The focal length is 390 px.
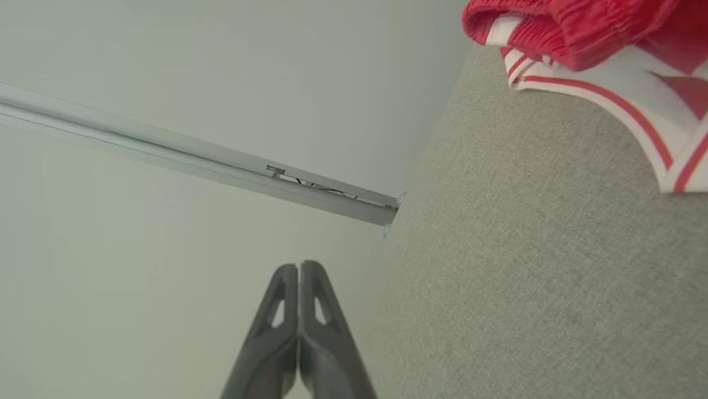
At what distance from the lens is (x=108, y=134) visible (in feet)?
2.210

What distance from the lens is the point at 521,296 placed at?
225mm

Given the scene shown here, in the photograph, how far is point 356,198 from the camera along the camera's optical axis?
806 millimetres

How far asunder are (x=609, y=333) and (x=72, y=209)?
86.1cm

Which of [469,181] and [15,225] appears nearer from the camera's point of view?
[469,181]

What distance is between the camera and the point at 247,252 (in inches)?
31.57

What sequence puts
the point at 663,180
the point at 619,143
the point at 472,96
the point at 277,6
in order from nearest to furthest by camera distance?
the point at 663,180 < the point at 619,143 < the point at 472,96 < the point at 277,6

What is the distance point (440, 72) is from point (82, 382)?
1.085 m

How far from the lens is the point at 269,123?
711 mm

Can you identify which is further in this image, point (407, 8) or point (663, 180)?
point (407, 8)

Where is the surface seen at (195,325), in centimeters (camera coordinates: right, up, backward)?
(-37.1, -29.2, -84.9)

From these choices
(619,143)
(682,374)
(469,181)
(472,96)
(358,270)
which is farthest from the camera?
(358,270)

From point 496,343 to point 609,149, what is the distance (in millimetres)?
113

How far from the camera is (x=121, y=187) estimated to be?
2.341 feet

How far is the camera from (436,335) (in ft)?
0.933

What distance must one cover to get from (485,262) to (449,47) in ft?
1.787

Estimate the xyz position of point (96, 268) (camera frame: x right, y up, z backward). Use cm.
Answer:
(-56.0, -14.5, -76.3)

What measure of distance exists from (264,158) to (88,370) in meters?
0.714

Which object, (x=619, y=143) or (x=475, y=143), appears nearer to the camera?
(x=619, y=143)

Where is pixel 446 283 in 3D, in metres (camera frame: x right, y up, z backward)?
(0.065, -0.061, -0.295)

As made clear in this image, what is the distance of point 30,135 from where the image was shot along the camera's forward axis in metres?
0.651

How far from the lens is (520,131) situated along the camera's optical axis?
10.95 inches

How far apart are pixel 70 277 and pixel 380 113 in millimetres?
738
